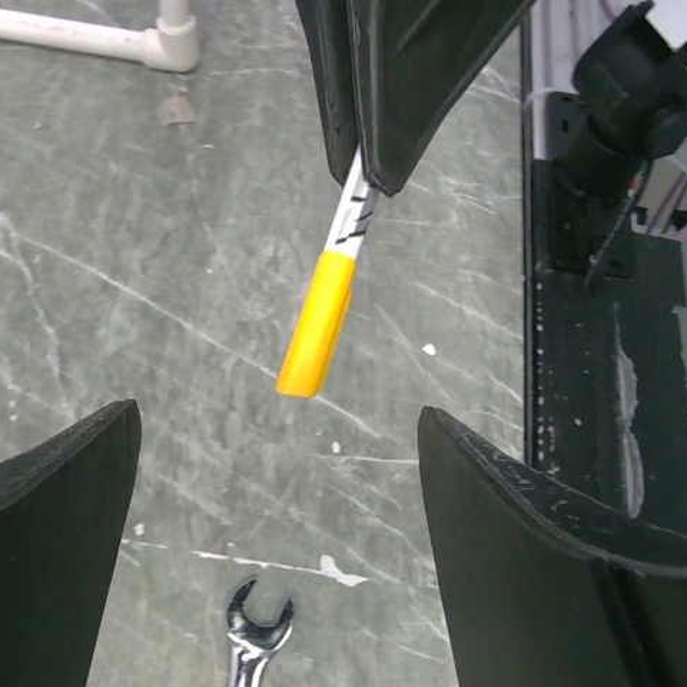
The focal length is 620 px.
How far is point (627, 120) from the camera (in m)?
0.432
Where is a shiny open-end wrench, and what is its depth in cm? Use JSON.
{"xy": [256, 640], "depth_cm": 37.5}
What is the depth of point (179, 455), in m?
0.427
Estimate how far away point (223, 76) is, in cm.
58.3
